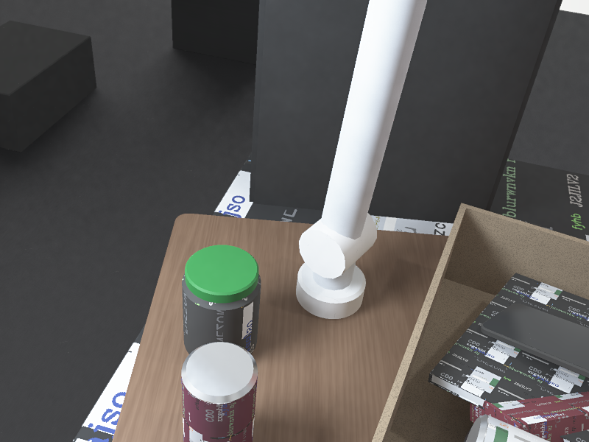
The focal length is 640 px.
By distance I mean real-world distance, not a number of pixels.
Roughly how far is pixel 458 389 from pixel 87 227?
75.86 inches

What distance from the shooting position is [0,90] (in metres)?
2.49

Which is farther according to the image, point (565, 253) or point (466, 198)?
point (466, 198)

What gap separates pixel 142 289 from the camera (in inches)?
82.17

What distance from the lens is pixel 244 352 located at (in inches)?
22.44

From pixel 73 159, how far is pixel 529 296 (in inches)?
88.91

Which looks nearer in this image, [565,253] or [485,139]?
[565,253]

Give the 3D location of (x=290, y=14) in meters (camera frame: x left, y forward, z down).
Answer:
(0.005, 0.768, -0.247)

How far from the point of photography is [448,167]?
2.920 ft

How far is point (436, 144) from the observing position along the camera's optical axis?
0.87m

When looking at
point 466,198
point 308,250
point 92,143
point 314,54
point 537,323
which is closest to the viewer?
point 537,323

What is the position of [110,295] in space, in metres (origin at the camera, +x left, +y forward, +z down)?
(0.589, 2.057, 0.237)

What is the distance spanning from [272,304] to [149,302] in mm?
1342

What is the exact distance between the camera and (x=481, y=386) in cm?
60.2

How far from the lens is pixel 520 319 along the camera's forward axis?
673 mm

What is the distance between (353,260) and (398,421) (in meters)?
0.18

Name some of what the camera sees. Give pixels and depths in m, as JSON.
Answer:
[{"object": "jar", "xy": [221, 297], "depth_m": 0.637}, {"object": "can", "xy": [219, 393], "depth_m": 0.534}]

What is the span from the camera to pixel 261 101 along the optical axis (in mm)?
842
